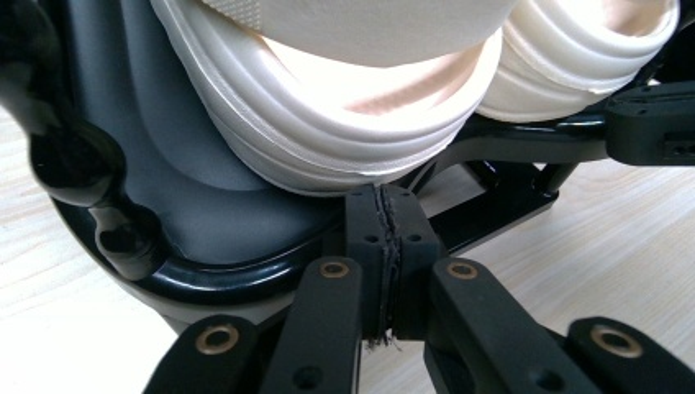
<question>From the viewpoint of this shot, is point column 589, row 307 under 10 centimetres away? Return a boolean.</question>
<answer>false</answer>
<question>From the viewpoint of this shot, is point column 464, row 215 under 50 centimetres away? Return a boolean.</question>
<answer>true</answer>
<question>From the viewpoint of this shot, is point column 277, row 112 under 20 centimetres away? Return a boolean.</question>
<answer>true</answer>
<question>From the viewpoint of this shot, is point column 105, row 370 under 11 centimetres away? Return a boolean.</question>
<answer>false</answer>
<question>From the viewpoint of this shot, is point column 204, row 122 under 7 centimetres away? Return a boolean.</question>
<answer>false</answer>
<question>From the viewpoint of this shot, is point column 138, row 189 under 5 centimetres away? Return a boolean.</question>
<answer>false</answer>
